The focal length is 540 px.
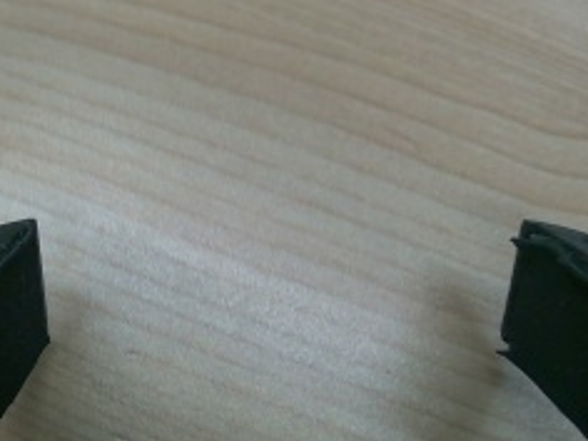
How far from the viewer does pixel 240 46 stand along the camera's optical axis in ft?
0.41

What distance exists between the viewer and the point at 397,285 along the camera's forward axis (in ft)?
0.37

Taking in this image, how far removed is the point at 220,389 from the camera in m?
0.10

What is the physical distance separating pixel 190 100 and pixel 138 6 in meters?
0.03

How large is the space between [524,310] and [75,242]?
82 mm

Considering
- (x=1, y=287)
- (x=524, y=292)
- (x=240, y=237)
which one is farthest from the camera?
(x=240, y=237)

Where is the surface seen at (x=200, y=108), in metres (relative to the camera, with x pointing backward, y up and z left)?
(-0.119, 0.025, 0.021)

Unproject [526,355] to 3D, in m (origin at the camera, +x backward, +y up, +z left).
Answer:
(-0.091, -0.021, -0.036)

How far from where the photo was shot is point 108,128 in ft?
0.38

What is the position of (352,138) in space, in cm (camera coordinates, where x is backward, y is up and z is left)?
(-12.2, 1.8, -1.2)

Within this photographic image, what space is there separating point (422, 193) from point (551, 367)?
0.05 meters

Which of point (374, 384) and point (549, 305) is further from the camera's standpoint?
point (374, 384)

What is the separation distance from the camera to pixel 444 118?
12.7cm

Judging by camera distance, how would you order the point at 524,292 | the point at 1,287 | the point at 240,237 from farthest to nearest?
1. the point at 240,237
2. the point at 524,292
3. the point at 1,287

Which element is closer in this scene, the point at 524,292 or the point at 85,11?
the point at 524,292

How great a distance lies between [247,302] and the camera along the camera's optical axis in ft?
0.35

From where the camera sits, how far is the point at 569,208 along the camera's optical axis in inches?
4.83

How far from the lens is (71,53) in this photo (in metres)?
0.12

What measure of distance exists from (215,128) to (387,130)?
0.04 meters

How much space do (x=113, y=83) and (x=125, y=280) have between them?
0.05 m

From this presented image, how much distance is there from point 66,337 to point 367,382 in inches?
2.26

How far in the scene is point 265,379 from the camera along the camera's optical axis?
0.333ft

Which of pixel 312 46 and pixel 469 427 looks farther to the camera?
pixel 312 46
